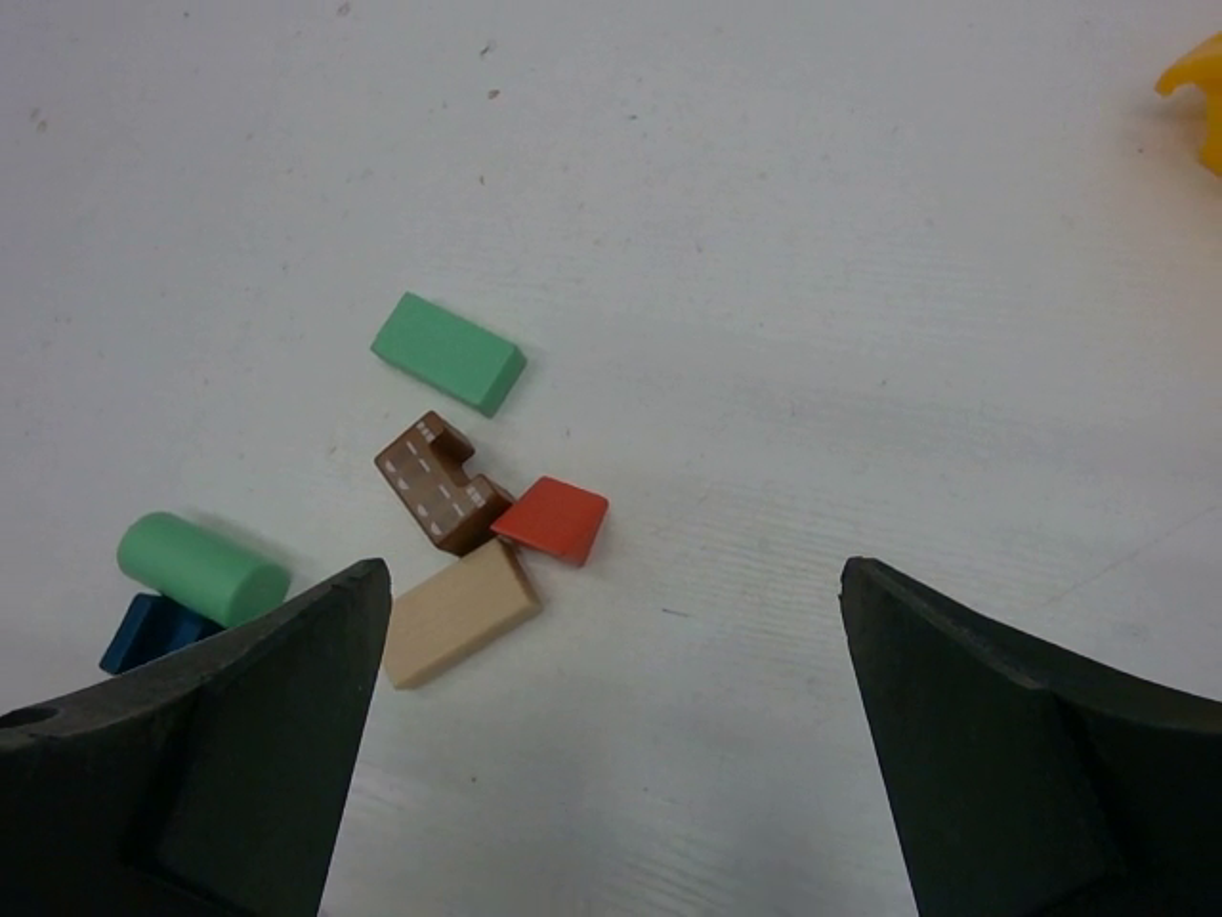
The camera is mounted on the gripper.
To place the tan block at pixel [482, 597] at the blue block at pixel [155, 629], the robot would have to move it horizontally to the left in the image.
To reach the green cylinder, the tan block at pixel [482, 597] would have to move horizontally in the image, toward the left.
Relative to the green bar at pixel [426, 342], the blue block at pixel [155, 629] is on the left in the image.
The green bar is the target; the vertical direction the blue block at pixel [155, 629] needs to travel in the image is up.
